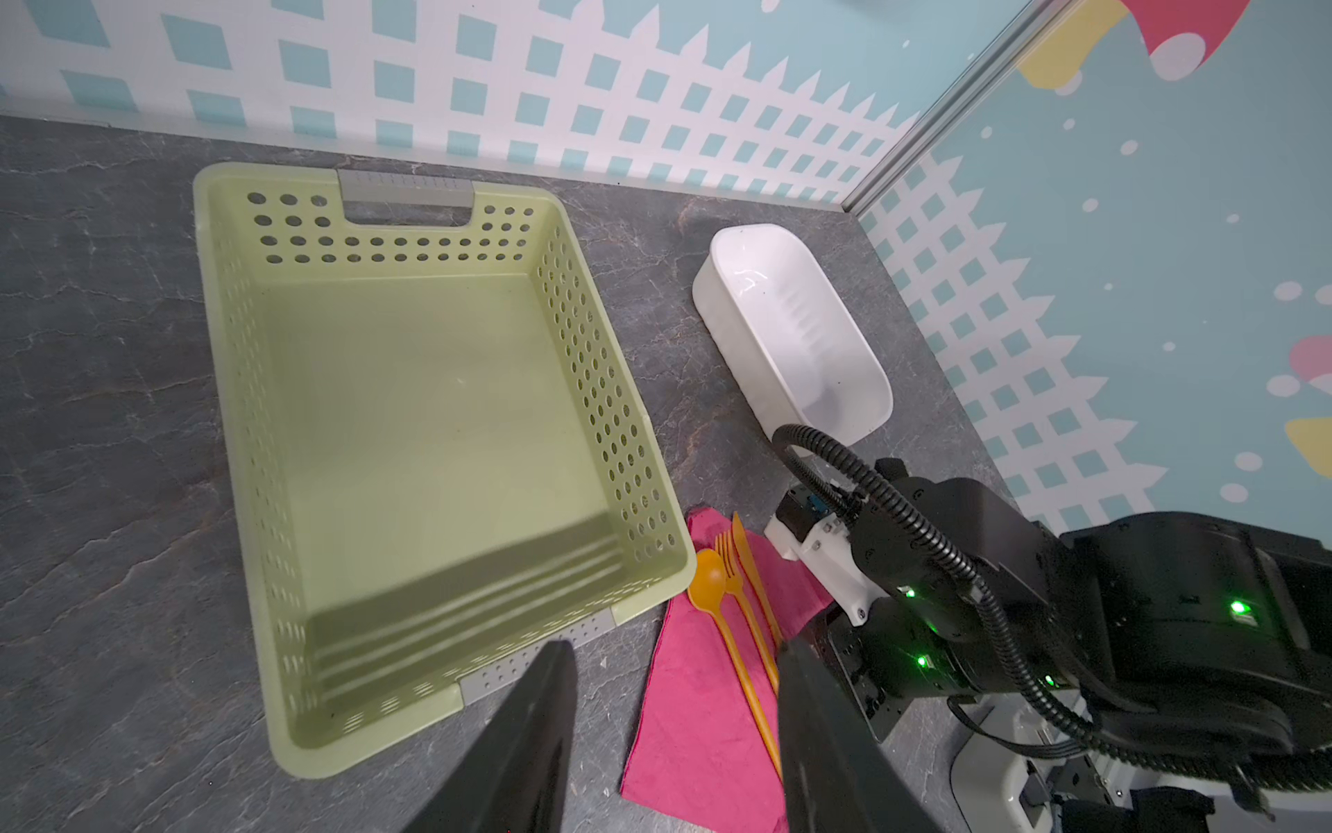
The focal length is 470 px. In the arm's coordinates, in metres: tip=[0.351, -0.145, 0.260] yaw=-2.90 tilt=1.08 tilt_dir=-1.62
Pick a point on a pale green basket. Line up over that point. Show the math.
Pale green basket: pixel (460, 510)
Where the gripper would land: (482, 693)
Error right in the picture ≈ -0.034 m
Error up in the picture ≈ 0.100 m
Picture right, in the arm's axes = (cos(yaw), sin(yaw)) = (cos(-2.90), sin(-2.90)) = (-0.971, -0.239)
Picture up, in the arm's axes = (-sin(yaw), cos(yaw)) = (0.239, -0.971)
Move = error right * picture right + error up * picture up = -0.034 * (-0.971, -0.239) + 0.100 * (0.239, -0.971) = (0.057, -0.089) m
New position = tip + move = (0.351, -0.145) + (0.057, -0.089) = (0.408, -0.234) m
Length of the move = sqrt(0.057^2 + (-0.089)^2) = 0.106 m
Lined up before moving (within 0.02 m)? 0.106 >= 0.02, so no
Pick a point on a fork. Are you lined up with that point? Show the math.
Fork: pixel (723, 545)
Where the gripper would land: (482, 693)
Error right in the picture ≈ 0.175 m
Error up in the picture ≈ 0.100 m
Picture right, in the arm's axes = (cos(yaw), sin(yaw)) = (cos(-2.90), sin(-2.90)) = (-0.971, -0.239)
Picture up, in the arm's axes = (-sin(yaw), cos(yaw)) = (0.239, -0.971)
Move = error right * picture right + error up * picture up = 0.175 * (-0.971, -0.239) + 0.100 * (0.239, -0.971) = (-0.146, -0.139) m
New position = tip + move = (0.351, -0.145) + (-0.146, -0.139) = (0.205, -0.284) m
Length of the move = sqrt((-0.146)^2 + (-0.139)^2) = 0.202 m
Lined up (within 0.02 m)? 0.202 >= 0.02, so no
